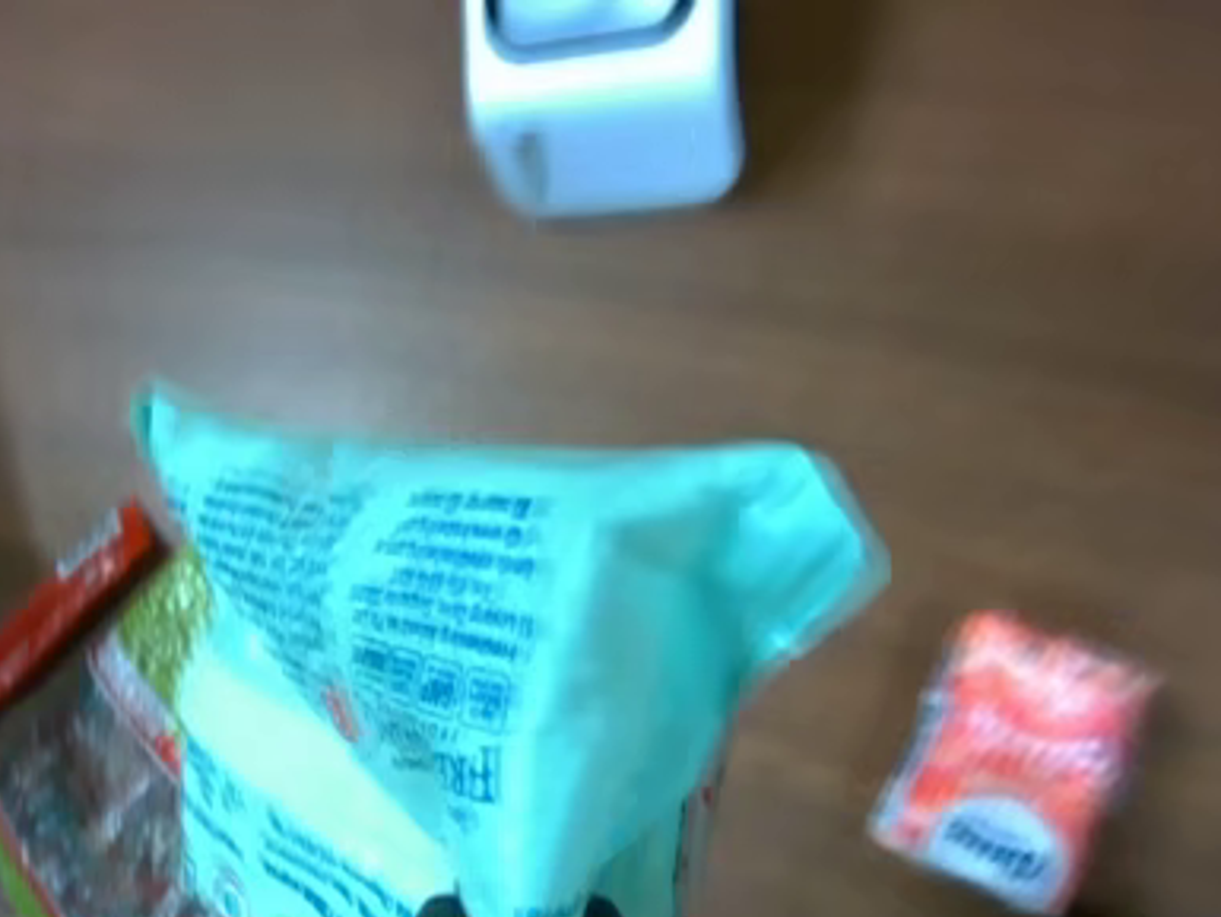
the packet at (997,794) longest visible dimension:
7.3 centimetres.
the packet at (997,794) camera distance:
28.1 centimetres.
